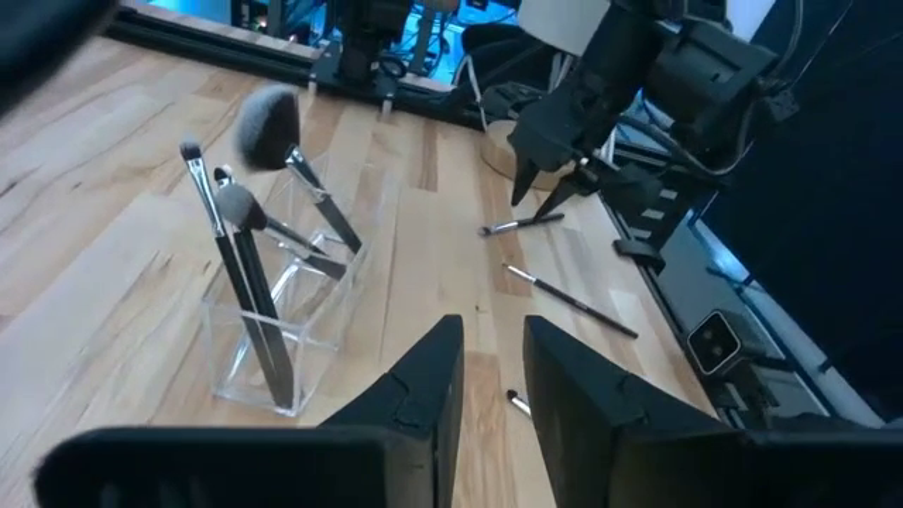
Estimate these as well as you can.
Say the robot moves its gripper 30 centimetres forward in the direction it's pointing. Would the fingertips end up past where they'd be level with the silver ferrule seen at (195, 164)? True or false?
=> True
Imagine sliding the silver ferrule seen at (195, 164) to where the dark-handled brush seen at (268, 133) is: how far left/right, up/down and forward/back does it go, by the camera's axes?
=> 1.5 centimetres right, then 3.1 centimetres up, then 5.7 centimetres forward
